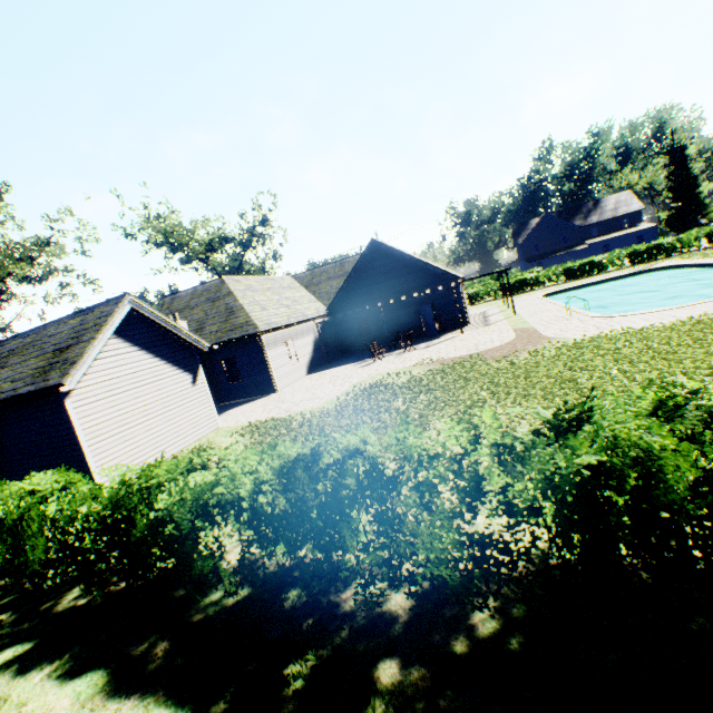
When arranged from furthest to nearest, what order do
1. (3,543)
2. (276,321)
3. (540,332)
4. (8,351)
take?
(276,321) → (540,332) → (8,351) → (3,543)

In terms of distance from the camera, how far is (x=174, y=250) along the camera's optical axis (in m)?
40.6

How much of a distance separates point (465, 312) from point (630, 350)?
1513cm

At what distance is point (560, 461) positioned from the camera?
3.07m

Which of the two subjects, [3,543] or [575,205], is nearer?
[3,543]

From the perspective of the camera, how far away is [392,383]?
14266mm

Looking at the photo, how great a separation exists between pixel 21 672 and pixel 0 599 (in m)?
2.80

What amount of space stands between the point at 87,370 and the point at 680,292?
38504mm

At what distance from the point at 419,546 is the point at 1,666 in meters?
5.60

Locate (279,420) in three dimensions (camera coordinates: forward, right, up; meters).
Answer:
(13.42, -2.92, -2.41)

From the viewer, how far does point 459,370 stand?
44.1 ft

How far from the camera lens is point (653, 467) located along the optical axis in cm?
283

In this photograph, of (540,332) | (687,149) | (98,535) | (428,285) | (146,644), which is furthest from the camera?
(687,149)

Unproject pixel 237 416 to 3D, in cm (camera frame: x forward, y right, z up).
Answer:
(1633, -543, -273)

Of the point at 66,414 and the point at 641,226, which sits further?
the point at 641,226

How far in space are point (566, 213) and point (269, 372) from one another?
76.1 meters

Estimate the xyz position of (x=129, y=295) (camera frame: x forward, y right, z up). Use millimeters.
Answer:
(11781, -7492, 2006)

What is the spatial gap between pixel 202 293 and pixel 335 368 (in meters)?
10.9

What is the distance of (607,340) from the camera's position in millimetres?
12148

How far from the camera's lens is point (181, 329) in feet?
44.3

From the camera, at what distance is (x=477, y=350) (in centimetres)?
1642

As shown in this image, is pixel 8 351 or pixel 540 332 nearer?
pixel 8 351

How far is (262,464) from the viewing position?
479 centimetres
